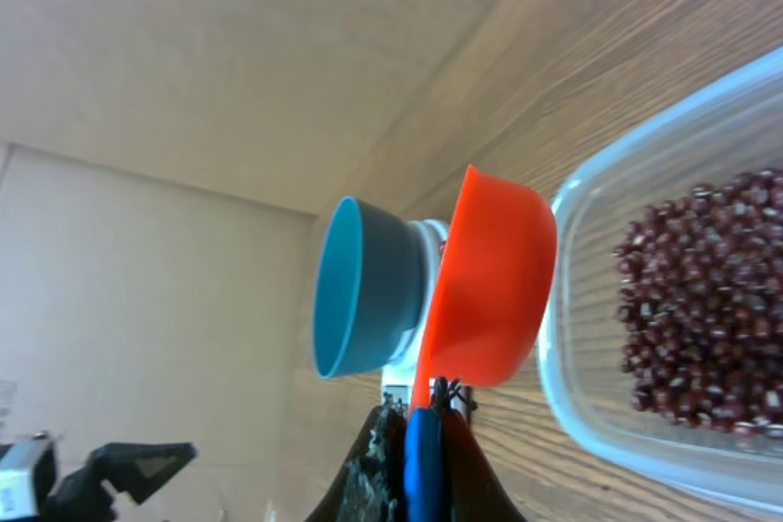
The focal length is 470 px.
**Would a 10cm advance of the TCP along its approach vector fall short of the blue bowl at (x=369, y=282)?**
Yep

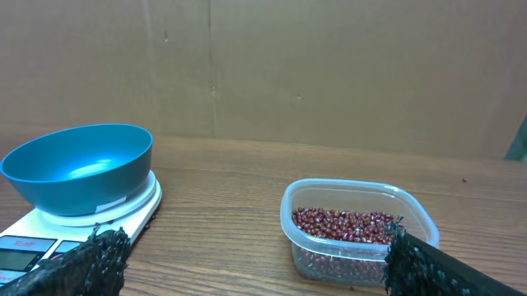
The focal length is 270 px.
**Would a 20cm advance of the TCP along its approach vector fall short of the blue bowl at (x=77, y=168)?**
Yep

